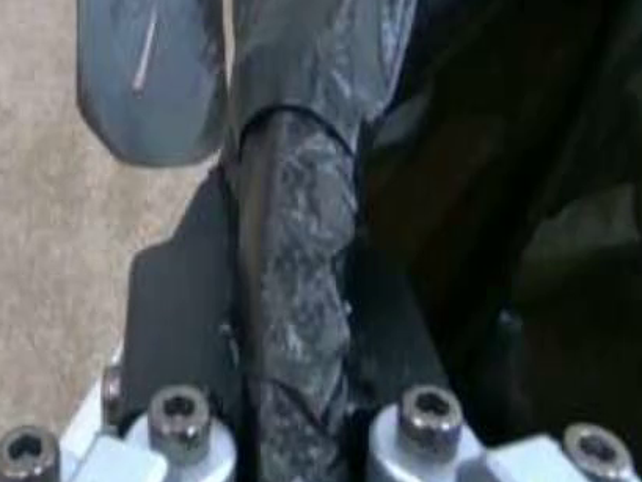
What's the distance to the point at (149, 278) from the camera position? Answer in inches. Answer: 4.4 in
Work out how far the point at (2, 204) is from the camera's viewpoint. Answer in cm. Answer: 62.9 cm
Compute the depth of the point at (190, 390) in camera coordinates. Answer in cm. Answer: 9.0 cm
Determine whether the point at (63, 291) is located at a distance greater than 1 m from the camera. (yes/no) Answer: no
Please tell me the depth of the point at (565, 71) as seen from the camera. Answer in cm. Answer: 18.7 cm
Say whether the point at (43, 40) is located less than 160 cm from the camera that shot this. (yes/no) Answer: yes
